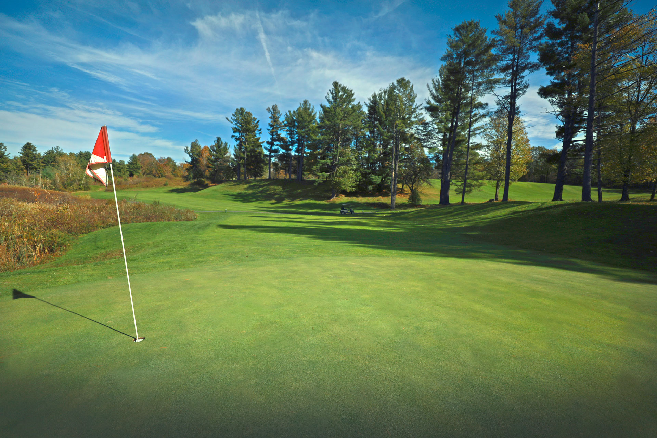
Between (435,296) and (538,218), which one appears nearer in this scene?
(435,296)

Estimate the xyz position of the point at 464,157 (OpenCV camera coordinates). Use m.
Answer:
(18.78, -8.55, 40.91)

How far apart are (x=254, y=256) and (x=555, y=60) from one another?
26.8 metres

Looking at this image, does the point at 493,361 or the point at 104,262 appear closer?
the point at 493,361

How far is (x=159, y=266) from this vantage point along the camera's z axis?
8.88 m

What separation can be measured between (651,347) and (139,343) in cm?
638

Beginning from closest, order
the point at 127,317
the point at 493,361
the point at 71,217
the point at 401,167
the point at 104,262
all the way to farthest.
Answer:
1. the point at 493,361
2. the point at 127,317
3. the point at 104,262
4. the point at 71,217
5. the point at 401,167

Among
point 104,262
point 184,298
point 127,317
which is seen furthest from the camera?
point 104,262

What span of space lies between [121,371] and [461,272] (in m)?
7.28

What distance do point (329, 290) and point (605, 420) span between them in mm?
4206

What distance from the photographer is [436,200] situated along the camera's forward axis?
45.8 meters

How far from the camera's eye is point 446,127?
35.2 metres

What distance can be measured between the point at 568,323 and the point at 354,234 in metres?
12.5

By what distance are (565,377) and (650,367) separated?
1092mm

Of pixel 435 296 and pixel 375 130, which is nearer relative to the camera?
pixel 435 296

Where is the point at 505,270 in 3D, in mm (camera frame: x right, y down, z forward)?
(4859, 1416, 8125)

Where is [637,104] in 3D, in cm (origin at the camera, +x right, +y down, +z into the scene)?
(2200, -817, 2103)

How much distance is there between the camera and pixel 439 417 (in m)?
2.44

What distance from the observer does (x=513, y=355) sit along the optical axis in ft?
11.3

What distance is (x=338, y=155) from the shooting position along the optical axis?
4672 cm

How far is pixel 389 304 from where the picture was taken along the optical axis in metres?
5.14

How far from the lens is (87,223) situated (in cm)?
1606

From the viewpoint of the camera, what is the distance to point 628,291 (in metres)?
6.21
